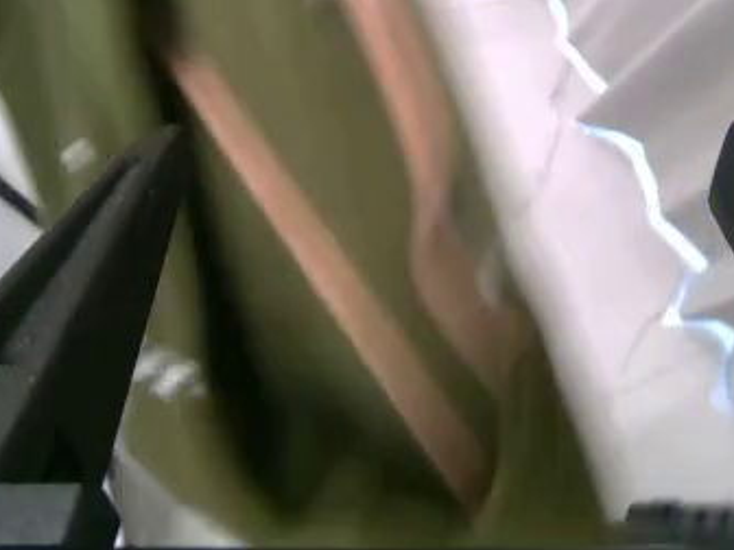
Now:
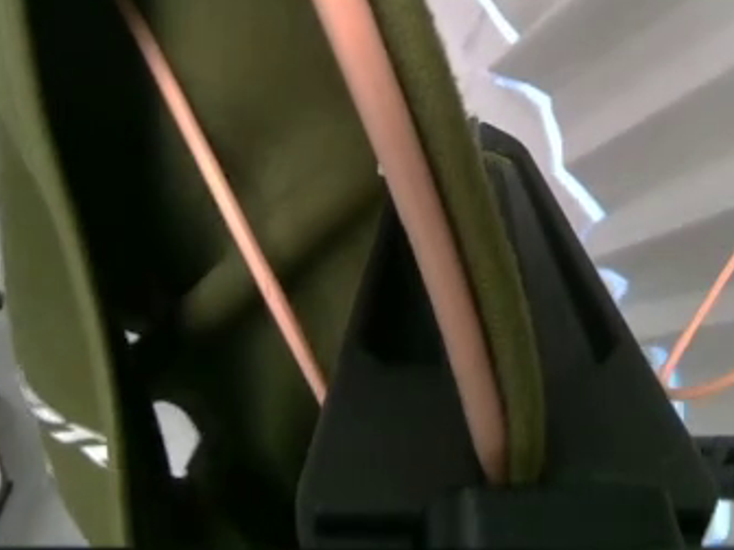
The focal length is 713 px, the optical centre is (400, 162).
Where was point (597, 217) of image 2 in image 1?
[699, 267]
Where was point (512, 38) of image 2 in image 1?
[598, 88]
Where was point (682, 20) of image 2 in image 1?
out of view
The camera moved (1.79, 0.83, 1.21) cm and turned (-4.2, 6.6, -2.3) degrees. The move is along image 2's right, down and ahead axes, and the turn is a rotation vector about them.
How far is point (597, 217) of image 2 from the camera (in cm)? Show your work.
Same point in image 1: (699, 267)
Lens distortion: small
Corrected for the turn = (699, 267) rotated by (4.2, -6.6, 2.3) degrees = (601, 221)
Parallax in x = 601 - 597 = 4 px, too small to triangulate
Estimated depth ≈ 140.6 cm
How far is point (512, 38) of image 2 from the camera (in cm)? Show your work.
Same point in image 1: (598, 88)
Lens distortion: small
Corrected for the turn = (598, 88) rotated by (4.2, -6.6, 2.3) degrees = (517, 43)
Parallax in x = 517 - 512 = 5 px, too small to triangulate
Estimated depth ≈ 147.2 cm
